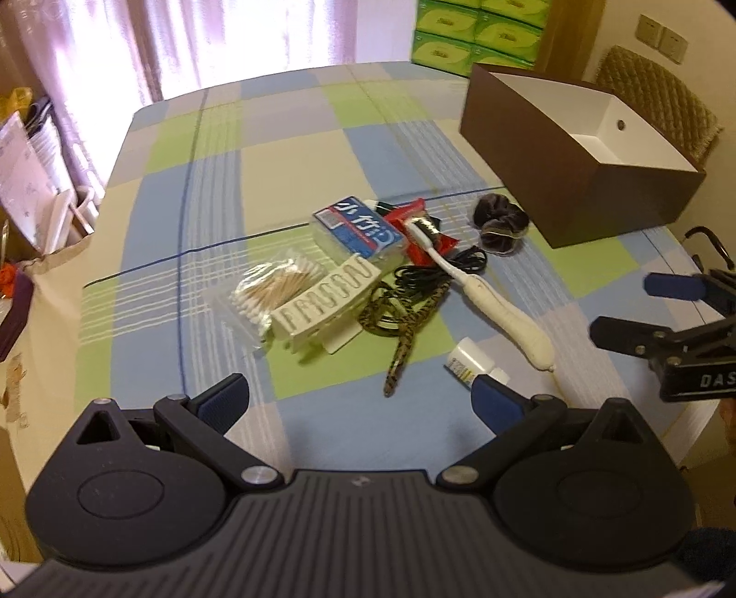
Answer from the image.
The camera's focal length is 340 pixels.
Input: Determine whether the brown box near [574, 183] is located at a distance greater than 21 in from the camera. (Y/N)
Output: N
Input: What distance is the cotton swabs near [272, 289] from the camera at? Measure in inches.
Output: 10.6 in
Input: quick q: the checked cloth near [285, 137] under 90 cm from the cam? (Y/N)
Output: Y
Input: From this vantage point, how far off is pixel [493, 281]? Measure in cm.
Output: 30.8 cm
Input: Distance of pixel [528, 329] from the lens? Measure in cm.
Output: 25.8 cm
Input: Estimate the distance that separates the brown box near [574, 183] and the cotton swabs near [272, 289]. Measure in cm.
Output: 29.7 cm
